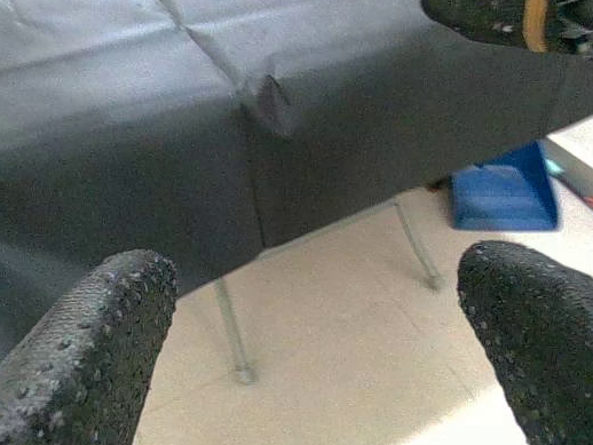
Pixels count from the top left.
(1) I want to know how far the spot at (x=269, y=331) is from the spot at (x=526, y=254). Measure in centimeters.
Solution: 84.2 cm.
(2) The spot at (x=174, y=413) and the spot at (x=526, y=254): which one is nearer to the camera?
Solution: The spot at (x=526, y=254).
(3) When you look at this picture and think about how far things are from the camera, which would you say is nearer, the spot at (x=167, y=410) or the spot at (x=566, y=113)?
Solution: The spot at (x=566, y=113).
